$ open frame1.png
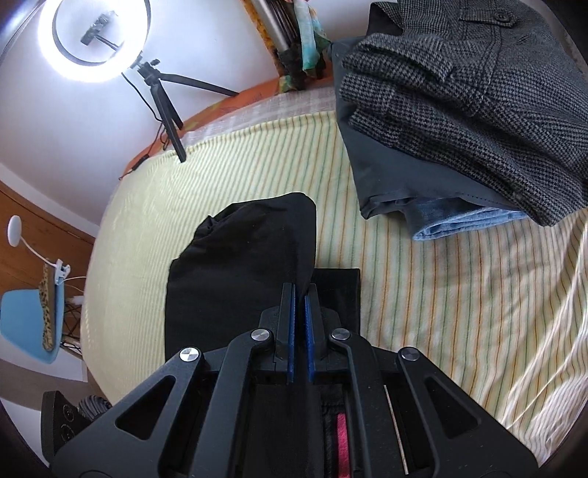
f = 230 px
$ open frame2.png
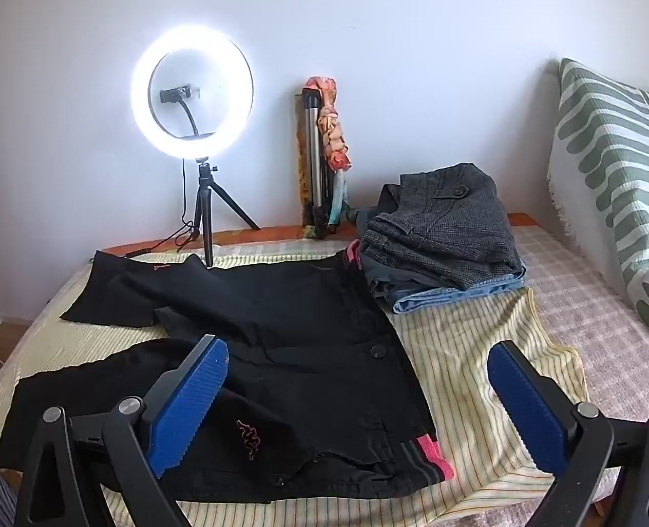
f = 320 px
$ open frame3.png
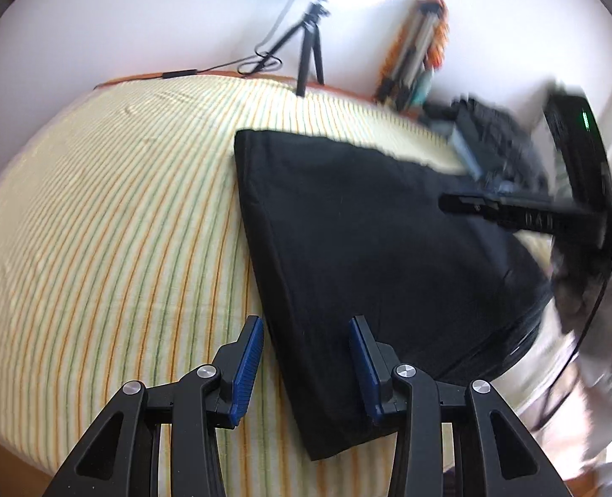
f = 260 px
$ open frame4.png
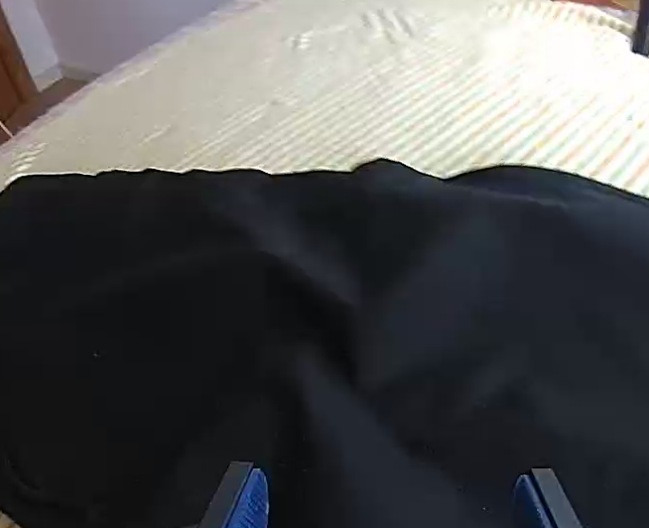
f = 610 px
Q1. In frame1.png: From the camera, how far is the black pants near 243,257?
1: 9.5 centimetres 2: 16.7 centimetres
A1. 2

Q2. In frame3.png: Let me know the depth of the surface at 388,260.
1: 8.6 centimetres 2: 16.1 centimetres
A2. 2

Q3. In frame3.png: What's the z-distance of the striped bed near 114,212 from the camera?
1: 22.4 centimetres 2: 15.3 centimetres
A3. 2

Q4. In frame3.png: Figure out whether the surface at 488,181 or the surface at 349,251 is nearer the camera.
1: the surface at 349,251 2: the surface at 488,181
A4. 1

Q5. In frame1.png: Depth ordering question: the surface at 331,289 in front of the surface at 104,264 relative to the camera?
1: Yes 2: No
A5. 1

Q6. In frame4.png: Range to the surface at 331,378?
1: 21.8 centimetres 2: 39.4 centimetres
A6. 1

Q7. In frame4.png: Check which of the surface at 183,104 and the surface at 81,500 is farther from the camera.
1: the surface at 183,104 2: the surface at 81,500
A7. 1

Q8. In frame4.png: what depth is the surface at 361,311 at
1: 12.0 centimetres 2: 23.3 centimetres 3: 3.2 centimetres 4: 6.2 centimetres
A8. 2

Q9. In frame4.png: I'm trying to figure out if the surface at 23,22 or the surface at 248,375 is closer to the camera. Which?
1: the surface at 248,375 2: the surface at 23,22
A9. 1

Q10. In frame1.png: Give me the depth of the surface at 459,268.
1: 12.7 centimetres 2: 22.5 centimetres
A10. 1

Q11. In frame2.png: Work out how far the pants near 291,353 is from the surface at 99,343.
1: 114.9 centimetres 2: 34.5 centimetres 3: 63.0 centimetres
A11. 2

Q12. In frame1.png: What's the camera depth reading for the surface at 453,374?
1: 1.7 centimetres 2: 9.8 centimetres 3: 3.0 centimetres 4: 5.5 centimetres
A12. 2

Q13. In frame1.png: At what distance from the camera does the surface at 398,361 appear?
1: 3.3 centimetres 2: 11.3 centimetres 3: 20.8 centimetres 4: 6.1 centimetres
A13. 4

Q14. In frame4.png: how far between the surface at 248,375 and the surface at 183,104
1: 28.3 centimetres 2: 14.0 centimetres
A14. 1

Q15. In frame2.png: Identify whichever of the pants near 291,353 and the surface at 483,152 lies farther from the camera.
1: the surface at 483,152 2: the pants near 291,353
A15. 1

